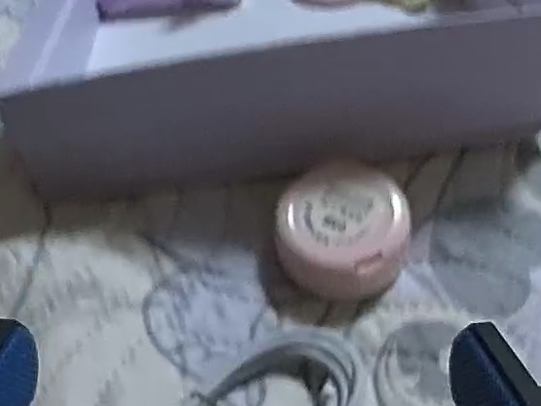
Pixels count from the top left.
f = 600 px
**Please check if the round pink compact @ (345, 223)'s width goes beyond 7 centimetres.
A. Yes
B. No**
B.

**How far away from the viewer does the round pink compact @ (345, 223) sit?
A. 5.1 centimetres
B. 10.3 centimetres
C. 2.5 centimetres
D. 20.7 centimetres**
D.

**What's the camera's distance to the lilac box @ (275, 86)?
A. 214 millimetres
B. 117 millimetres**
A.

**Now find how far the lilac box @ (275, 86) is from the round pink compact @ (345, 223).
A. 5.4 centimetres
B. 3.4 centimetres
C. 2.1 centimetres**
A.

